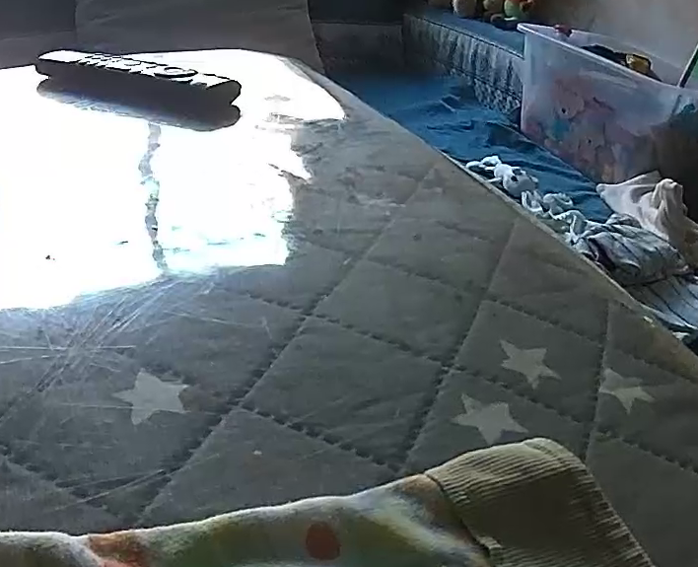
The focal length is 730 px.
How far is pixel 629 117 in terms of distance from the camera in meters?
1.267

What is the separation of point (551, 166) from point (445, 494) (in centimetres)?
131.3

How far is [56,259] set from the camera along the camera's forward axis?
265mm

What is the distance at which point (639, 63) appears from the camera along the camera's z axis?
1.392 meters

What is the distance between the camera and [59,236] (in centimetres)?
28.2

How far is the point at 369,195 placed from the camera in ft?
1.172

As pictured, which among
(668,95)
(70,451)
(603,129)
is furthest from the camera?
(603,129)

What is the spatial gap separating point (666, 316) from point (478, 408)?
2.727 ft

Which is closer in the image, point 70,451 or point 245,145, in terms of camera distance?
point 70,451

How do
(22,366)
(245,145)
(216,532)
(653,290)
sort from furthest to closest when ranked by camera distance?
(653,290)
(245,145)
(22,366)
(216,532)

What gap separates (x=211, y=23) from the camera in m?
1.705

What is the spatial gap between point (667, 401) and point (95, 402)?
0.194 meters

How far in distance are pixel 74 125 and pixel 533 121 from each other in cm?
124.8

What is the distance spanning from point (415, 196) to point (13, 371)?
223 millimetres

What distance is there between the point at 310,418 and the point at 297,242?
112 millimetres

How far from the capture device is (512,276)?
0.998ft

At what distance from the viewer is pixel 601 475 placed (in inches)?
7.98

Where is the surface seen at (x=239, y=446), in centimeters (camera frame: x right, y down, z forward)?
(-2.9, 4.4, 19.1)

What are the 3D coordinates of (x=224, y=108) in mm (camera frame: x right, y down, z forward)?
(-77, -114, 460)

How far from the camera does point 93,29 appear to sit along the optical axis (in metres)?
1.630

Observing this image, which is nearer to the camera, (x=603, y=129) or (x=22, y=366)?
(x=22, y=366)

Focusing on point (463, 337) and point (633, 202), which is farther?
point (633, 202)

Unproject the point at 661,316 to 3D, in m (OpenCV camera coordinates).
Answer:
(0.434, 0.031, 0.942)
